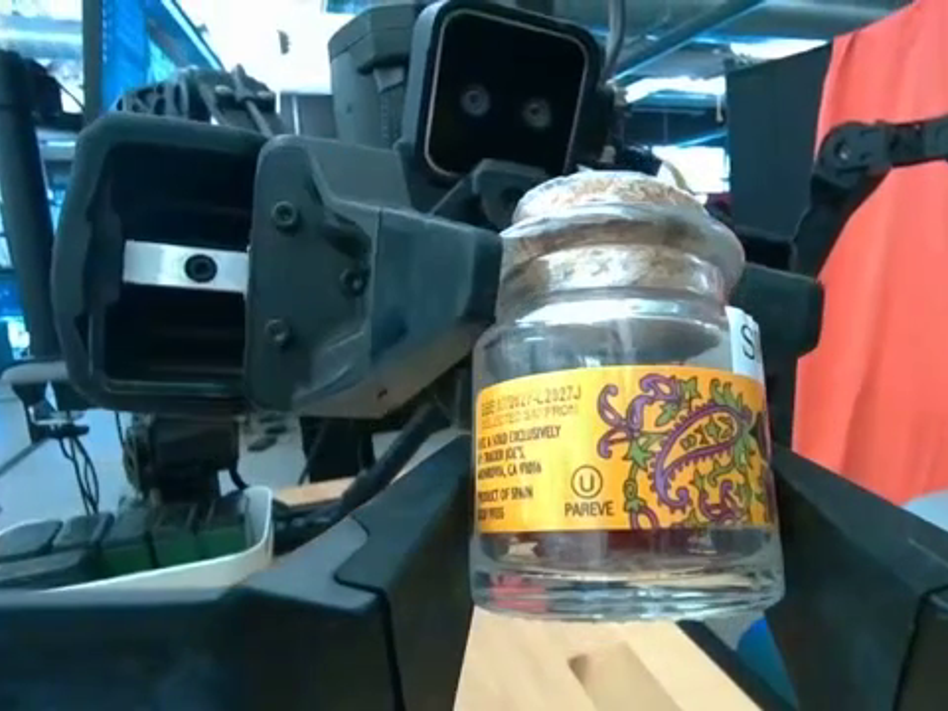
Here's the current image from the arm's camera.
Operator: Where along the depth axis is the jar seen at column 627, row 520, counting from the camera?
Robot: 7.6cm from the camera.
